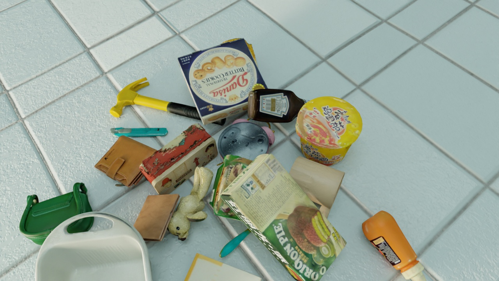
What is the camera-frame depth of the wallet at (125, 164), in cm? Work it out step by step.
Edges: (101, 158), (141, 178)
Physical size parallel to the image plane ≈ 10.6 cm
Apparent size = √((141 − 101)² + (178 − 158)²) = 45 px
Focal length ≈ 360 px
Distance from the camera = focal length × physical size / apparent size = 360 × 10.6 / 45 = 84.8 cm
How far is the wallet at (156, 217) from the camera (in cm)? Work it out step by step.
Edges: (164, 194), (145, 240)
Physical size parallel to the image plane ≈ 10.4 cm
Apparent size = √((164 − 145)² + (240 − 194)²) = 50 px
Distance from the camera = focal length × physical size / apparent size = 360 × 10.4 / 50 = 74.9 cm
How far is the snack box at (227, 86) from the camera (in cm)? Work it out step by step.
Edges: (190, 93), (258, 68)
Physical size parallel to the image plane ≈ 18.1 cm
Apparent size = √((258 − 190)² + (93 − 68)²) = 72 px
Distance from the camera = focal length × physical size / apparent size = 360 × 18.1 / 72 = 90.5 cm
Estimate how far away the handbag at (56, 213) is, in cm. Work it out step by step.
Edges: (19, 225), (91, 206)
Physical size parallel to the image plane ≈ 15.9 cm
Apparent size = √((91 − 19)² + (225 − 206)²) = 74 px
Distance from the camera = focal length × physical size / apparent size = 360 × 15.9 / 74 = 77.4 cm
